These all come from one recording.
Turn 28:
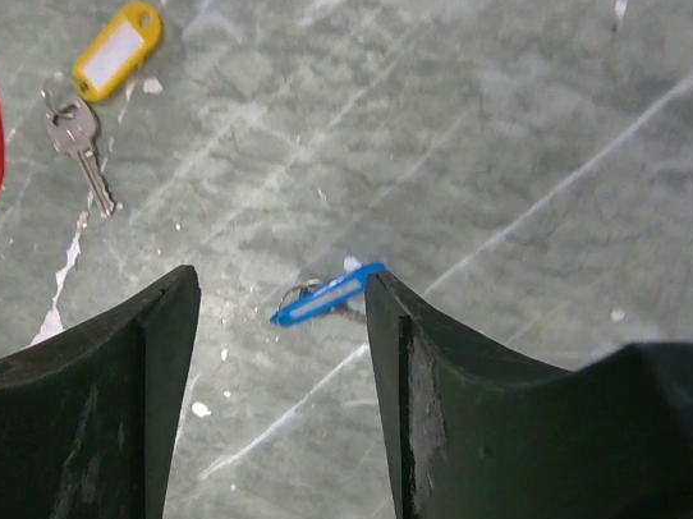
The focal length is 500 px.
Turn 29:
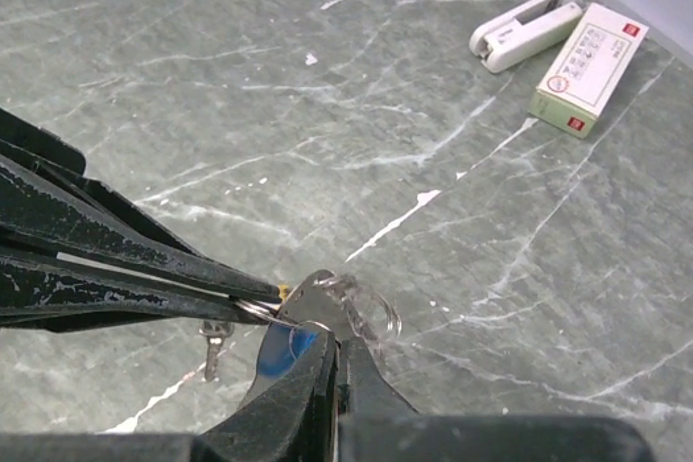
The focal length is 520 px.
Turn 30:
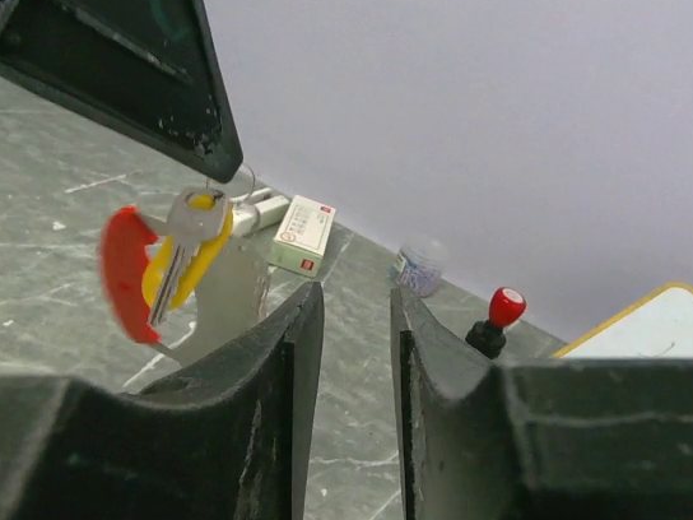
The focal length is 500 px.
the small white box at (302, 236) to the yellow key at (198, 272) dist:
38.5 cm
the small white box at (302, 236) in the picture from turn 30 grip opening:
5.5 cm
